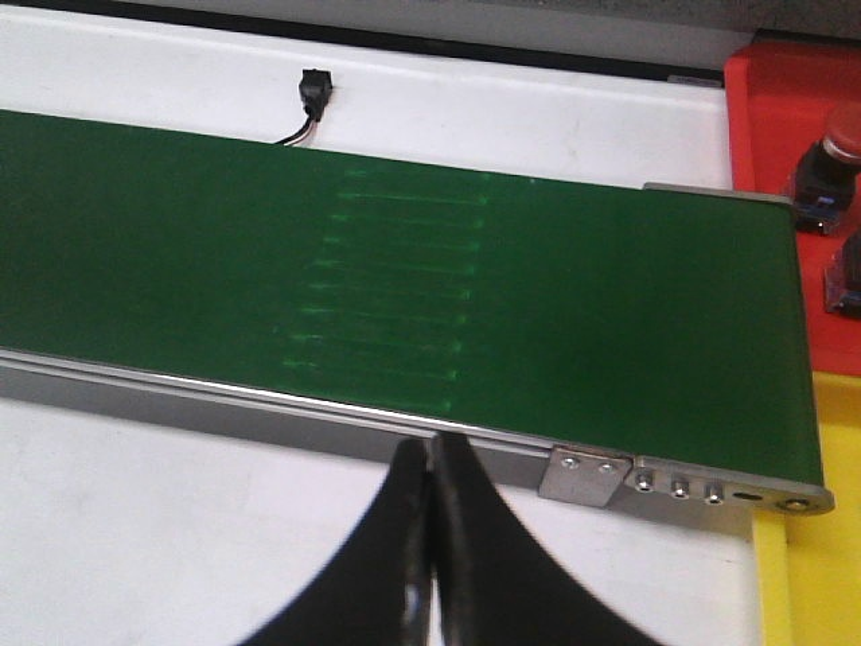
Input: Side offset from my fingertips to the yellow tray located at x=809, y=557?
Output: Roughly 18cm right for the yellow tray located at x=809, y=557.
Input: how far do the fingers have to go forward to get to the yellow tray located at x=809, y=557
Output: Something like 15cm.
